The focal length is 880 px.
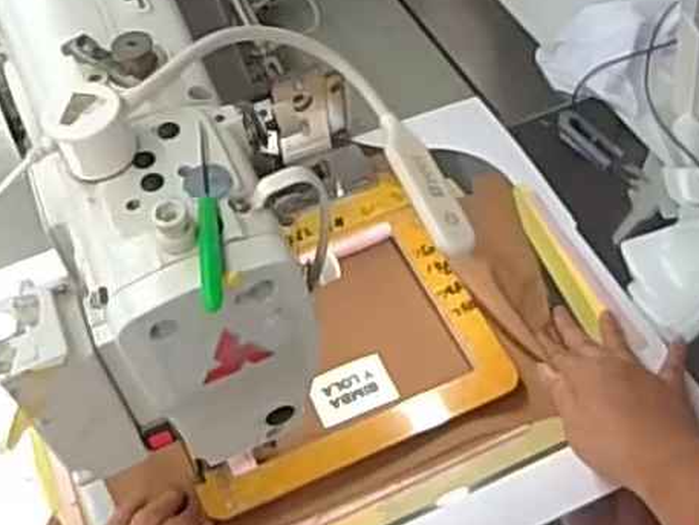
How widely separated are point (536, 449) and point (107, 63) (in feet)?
1.273

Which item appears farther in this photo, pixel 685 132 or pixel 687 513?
pixel 685 132

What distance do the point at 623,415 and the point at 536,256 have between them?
19.9 centimetres

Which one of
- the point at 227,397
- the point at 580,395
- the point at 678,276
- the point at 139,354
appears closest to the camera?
the point at 139,354

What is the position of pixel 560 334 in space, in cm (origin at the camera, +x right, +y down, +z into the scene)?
(15.9, 5.4, 67.0)

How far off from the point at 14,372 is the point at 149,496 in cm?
23.6

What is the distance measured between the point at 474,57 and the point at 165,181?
63.8cm

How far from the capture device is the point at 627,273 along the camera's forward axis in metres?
0.722

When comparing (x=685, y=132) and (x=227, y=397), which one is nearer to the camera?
(x=227, y=397)

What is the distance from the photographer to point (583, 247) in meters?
0.734

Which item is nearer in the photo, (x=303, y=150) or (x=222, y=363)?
(x=222, y=363)

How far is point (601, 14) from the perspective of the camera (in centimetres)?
88.4

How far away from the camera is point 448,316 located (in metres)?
0.674

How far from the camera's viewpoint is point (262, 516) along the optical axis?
0.601 meters

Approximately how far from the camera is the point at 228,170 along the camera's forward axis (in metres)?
0.452

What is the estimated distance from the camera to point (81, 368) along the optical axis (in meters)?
0.418

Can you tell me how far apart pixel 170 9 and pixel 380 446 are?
0.326 m

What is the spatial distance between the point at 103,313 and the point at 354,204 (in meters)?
0.344

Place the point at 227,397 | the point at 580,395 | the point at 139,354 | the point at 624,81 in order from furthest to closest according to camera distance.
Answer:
the point at 624,81 > the point at 580,395 > the point at 227,397 > the point at 139,354

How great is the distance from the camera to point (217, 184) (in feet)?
1.457

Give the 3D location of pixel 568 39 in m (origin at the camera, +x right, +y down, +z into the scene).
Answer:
(0.217, -0.222, 0.871)

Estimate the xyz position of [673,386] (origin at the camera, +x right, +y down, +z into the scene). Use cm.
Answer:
(22.0, 8.4, 60.4)

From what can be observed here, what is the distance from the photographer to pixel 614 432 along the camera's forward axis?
0.554 meters
